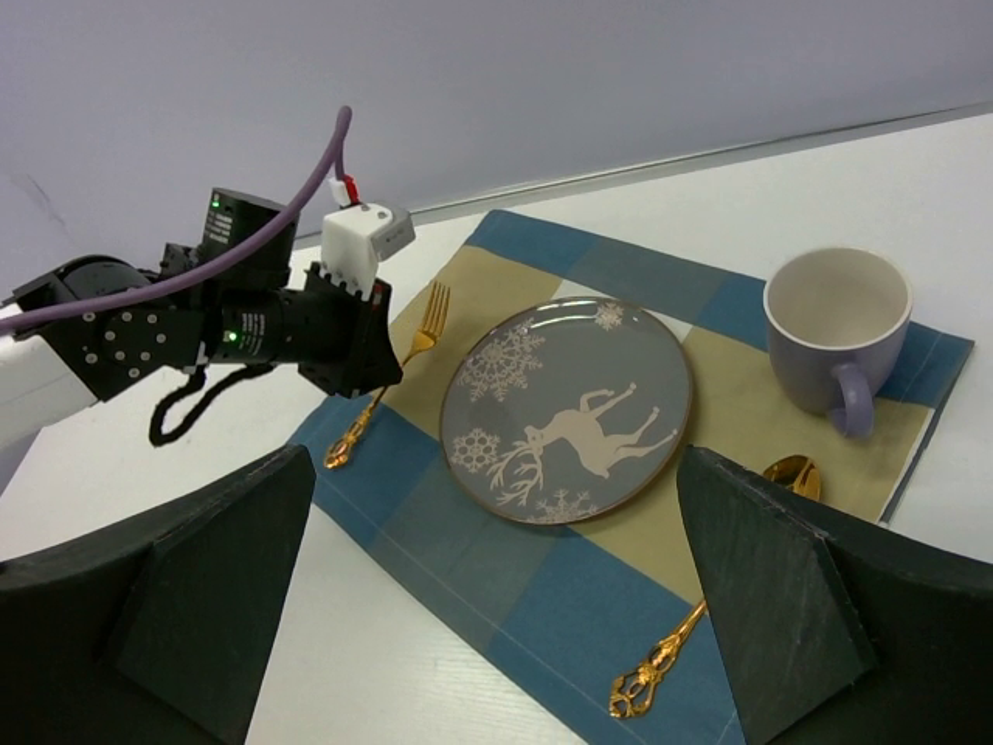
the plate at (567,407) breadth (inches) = 8.2
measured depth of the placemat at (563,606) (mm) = 424
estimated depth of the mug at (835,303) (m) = 0.404
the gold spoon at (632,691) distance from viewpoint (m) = 0.380
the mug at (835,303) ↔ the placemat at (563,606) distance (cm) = 27.5
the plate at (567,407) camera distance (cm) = 50.9
